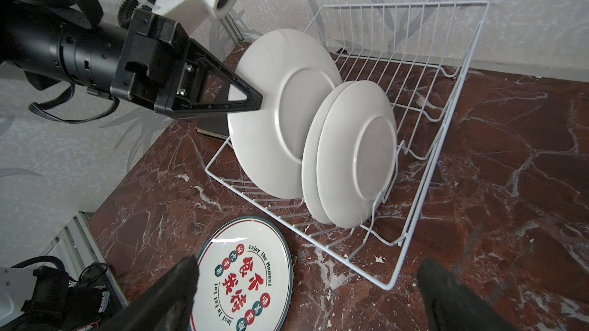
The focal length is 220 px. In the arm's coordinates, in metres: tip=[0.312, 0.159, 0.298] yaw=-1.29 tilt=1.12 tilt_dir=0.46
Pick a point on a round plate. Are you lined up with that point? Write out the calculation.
Round plate: at (287, 66)
Going straight down, the gripper lands at: (370, 296)
Error right in the image ≈ -0.035 m
Error up in the image ≈ 0.200 m
Image right, in the arm's axes = (cos(yaw), sin(yaw)) = (cos(-1.29), sin(-1.29)) = (0.277, -0.961)
Image up, in the arm's axes = (-sin(yaw), cos(yaw)) = (0.961, 0.277)
Move = error right * image right + error up * image up = -0.035 * (0.277, -0.961) + 0.200 * (0.961, 0.277) = (0.183, 0.089) m
Target = tip + move = (0.312, 0.159) + (0.183, 0.089) = (0.495, 0.248) m
Distance to move = sqrt(0.183^2 + 0.089^2) = 0.203 m
Lined up (within 0.02 m)? 0.203 >= 0.02, so no
